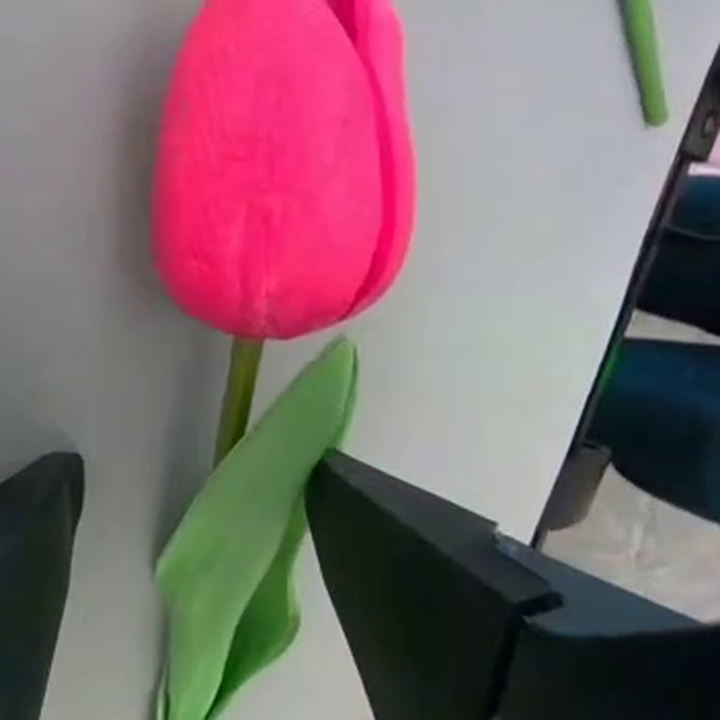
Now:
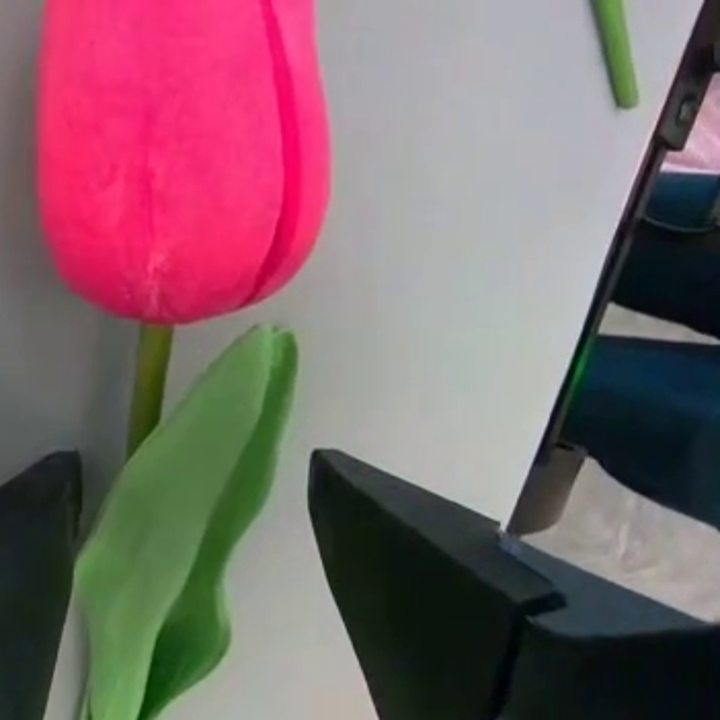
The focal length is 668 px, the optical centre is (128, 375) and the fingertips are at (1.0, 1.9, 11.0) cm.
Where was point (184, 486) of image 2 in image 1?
[271, 487]
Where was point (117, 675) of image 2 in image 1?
[206, 658]
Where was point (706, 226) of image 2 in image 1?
out of view
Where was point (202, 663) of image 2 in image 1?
[271, 650]
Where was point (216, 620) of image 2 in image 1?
[286, 610]
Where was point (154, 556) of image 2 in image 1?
[236, 553]
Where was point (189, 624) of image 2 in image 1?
[263, 613]
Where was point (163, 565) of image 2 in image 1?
[244, 560]
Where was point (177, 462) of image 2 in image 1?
[262, 466]
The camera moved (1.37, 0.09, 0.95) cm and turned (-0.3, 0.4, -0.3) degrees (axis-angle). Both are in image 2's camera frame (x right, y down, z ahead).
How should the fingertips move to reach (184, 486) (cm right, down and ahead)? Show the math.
In image 1: (271, 487)
Lens distortion: small
With the camera's turn undone = (271, 487) rotated by (0.3, -0.4, 0.3) degrees = (265, 484)
Parallax in x = 265 - 184 = 81 px
Pixels from centre = 265 - 128 = 137 px
Depth = (focal length · move right - pixels from centre · move ahead) / parallax = (668 · 1.37 - 137 · 0.95) / 81 = (915.16 - 130.15) / 81 = 785.01 / 81 = 9.7 cm
Right of the camera = (x - centre x) · depth / focal length = (184 - 128) · 9.7 / 668 = 0.8 cm
Down from the camera = (y - centre y) · depth / focal length = (486 - 375) · 9.7 / 668 = 1.6 cm
Offset = (right, down, depth) - fingertips = (0.8, 1.6, 9.7) - (1.0, 1.9, 11.0) = (-0.2, -0.3, -1.3) cm
Between the fingers? yes
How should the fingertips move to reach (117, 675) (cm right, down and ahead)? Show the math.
In image 1: (206, 658)
Lens distortion: small
With the camera's turn undone = (206, 658) rotated by (0.3, -0.4, 0.3) degrees = (200, 654)
Parallax in x = 200 - 117 = 83 px
Pixels from centre = 200 - 128 = 72 px
Depth = (focal length · move right - pixels from centre · move ahead) / parallax = (668 · 1.37 - 72 · 0.95) / 83 = (915.16 - 68.4) / 83 = 846.76 / 83 = 10.2 cm
Right of the camera = (x - centre x) · depth / focal length = (117 - 128) · 10.2 / 668 = -0.2 cm
Down from the camera = (y - centre y) · depth / focal length = (675 - 375) · 10.2 / 668 = 4.6 cm
Offset = (right, down, depth) - fingertips = (-0.2, 4.6, 10.2) - (1.0, 1.9, 11.0) = (-1.2, 2.7, -0.8) cm
Between the fingers? no
